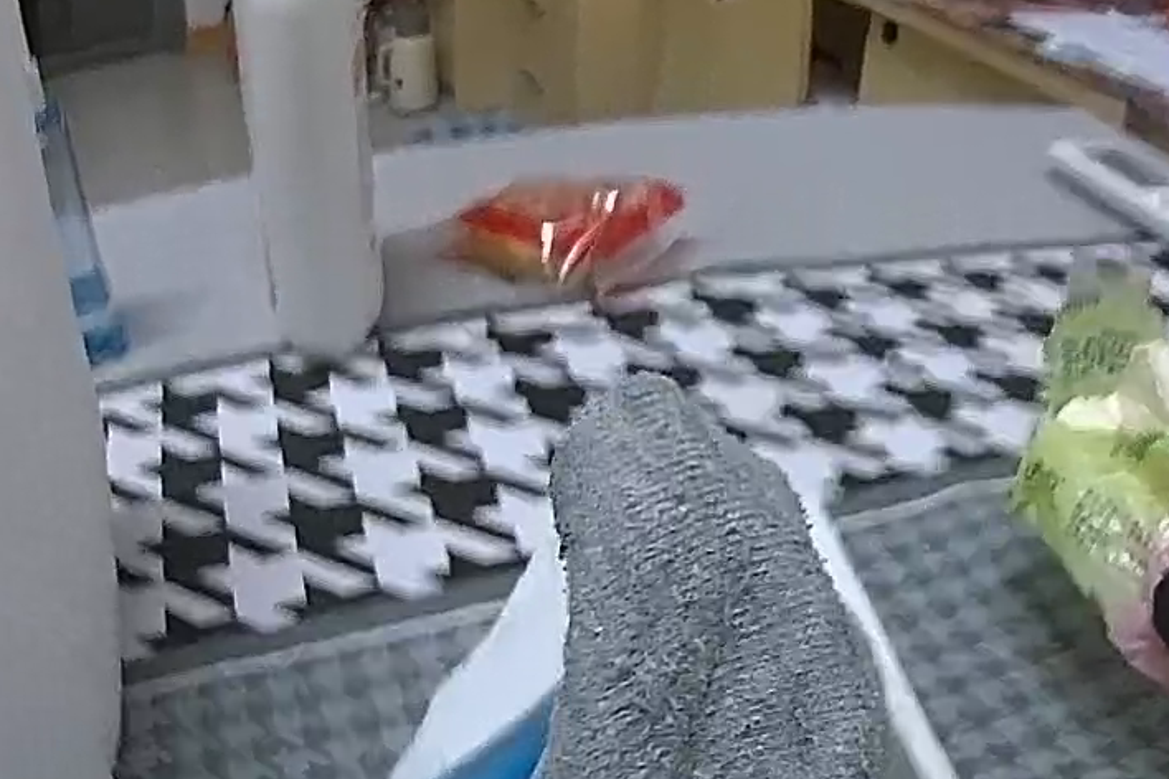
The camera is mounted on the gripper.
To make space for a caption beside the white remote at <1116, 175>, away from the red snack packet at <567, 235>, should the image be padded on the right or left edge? Right.
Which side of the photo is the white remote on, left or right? Right.
